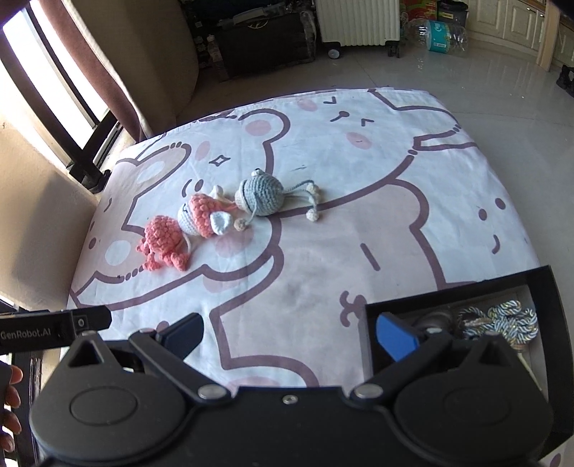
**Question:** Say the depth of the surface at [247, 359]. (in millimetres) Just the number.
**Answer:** 242

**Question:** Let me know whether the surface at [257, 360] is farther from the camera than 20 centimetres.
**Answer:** yes

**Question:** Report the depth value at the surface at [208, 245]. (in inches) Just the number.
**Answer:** 12.4

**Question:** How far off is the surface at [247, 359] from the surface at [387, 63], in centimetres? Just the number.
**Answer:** 112.9

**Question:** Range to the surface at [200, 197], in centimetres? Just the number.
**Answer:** 29.5

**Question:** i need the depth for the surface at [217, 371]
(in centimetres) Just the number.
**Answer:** 23.9

